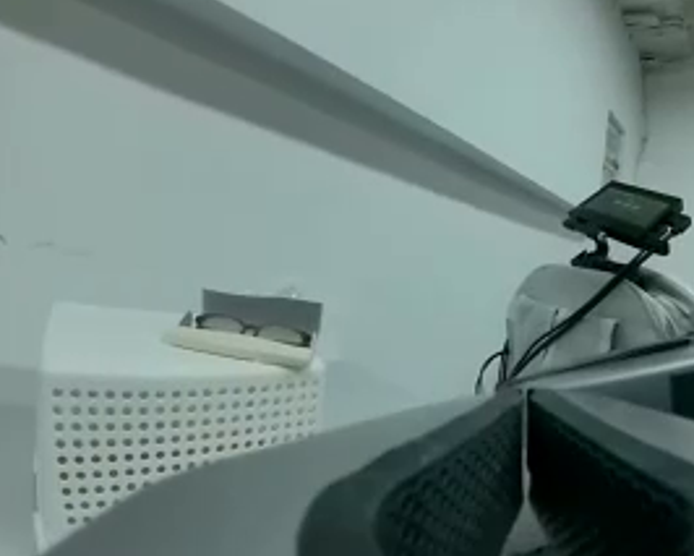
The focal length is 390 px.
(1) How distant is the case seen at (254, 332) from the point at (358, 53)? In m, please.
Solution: 0.687 meters.
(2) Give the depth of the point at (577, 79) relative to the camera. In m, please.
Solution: 1.604 meters.
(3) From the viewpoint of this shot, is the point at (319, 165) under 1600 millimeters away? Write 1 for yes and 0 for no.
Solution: 1
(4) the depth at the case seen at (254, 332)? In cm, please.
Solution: 51.0 centimeters.
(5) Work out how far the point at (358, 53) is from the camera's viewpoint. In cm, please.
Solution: 85.8 centimeters.
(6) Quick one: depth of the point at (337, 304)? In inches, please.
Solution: 45.9 inches.
